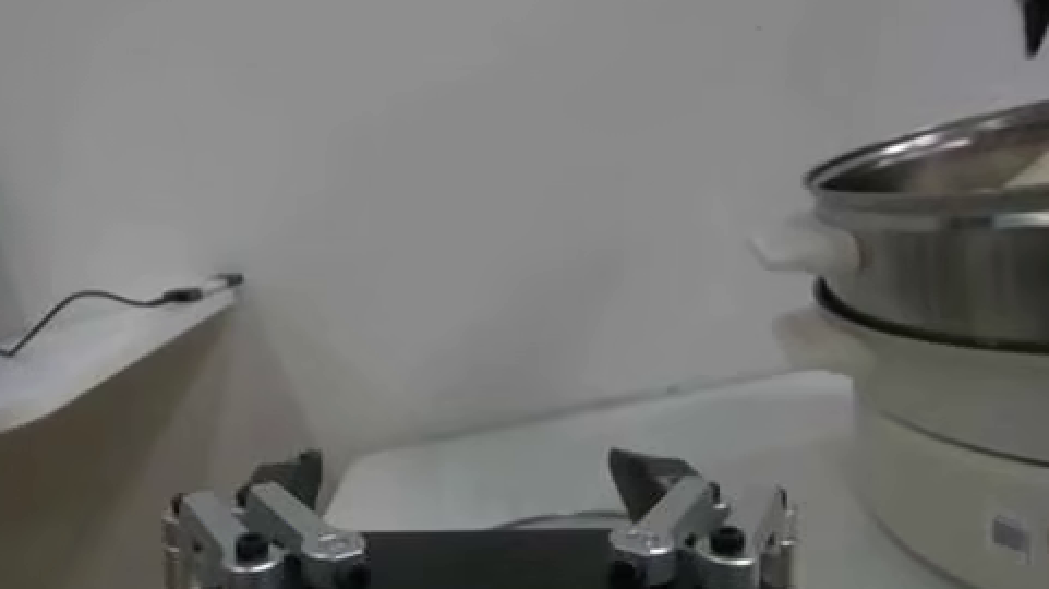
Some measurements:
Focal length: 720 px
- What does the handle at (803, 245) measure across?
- approx. 5.6cm
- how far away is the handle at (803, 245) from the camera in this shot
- approx. 39.5cm
